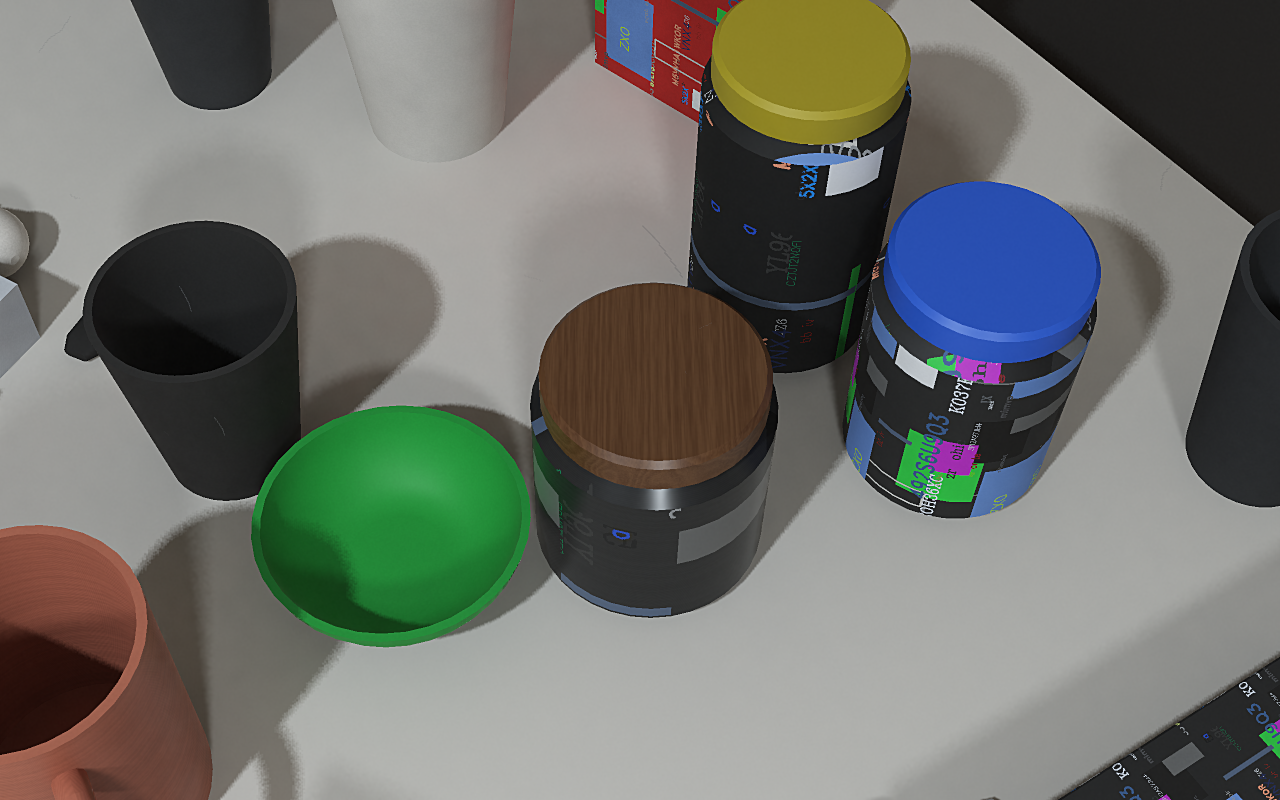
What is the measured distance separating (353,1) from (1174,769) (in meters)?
0.407

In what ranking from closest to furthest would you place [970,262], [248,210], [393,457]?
1. [970,262]
2. [393,457]
3. [248,210]

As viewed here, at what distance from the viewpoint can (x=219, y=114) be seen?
0.737 meters

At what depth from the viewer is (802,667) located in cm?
58.3

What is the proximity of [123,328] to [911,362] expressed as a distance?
10.73 inches

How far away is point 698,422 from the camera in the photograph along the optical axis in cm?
52.6

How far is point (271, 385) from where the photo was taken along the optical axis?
1.870 feet

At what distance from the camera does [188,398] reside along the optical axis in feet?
1.809

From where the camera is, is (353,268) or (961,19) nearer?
(353,268)

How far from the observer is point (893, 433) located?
58.9cm

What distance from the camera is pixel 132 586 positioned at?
48.2 centimetres

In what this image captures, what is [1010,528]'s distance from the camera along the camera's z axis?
2.030 feet

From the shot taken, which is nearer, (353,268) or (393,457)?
(393,457)

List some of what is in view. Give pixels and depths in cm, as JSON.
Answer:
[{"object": "jar", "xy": [969, 347], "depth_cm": 53.9}, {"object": "bowl", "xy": [391, 525], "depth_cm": 60.9}]

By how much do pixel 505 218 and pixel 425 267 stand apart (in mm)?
42

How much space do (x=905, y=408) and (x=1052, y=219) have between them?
8.0 centimetres

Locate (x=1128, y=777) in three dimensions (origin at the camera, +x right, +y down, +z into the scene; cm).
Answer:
(15.2, 11.7, 52.0)

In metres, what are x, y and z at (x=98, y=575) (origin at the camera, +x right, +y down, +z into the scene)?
(-0.163, 0.053, 0.505)
